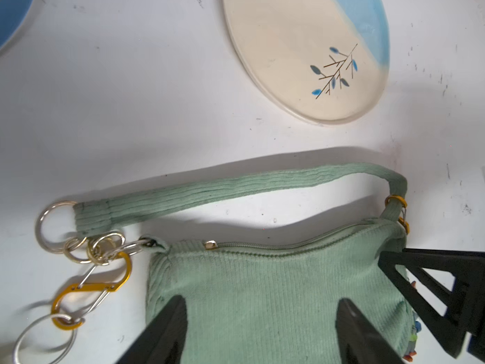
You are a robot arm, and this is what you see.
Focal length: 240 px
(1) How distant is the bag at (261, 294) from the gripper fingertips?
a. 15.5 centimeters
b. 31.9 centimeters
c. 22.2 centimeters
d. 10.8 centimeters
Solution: d
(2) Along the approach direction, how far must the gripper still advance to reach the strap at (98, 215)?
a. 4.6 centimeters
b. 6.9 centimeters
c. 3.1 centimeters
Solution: b
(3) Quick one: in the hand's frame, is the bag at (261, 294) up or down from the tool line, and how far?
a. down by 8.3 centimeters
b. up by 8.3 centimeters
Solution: a
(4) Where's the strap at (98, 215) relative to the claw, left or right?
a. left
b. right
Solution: a
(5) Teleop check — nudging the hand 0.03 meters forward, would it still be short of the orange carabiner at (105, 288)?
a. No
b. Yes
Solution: b
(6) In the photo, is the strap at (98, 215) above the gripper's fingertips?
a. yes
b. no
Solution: a
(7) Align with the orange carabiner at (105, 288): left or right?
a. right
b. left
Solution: b
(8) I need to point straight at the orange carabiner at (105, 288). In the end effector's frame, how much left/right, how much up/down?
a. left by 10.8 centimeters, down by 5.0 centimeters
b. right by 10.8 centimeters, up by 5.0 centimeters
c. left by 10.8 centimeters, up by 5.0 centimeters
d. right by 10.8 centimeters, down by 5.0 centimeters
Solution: a
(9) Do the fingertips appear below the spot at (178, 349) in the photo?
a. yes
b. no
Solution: b
